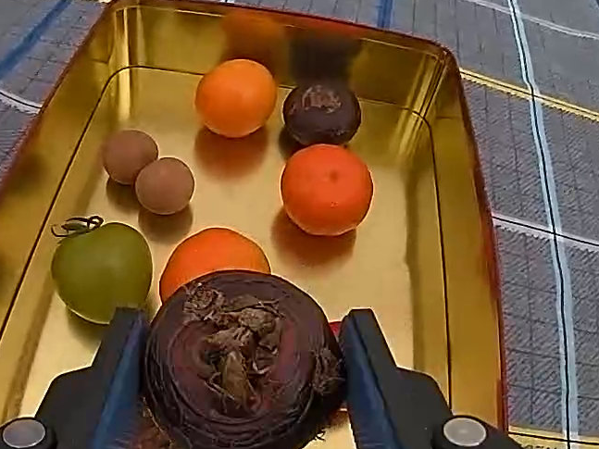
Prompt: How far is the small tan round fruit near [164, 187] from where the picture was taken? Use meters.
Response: Roughly 0.237 meters

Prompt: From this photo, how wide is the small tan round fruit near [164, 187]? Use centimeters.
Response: Roughly 2.5 centimeters

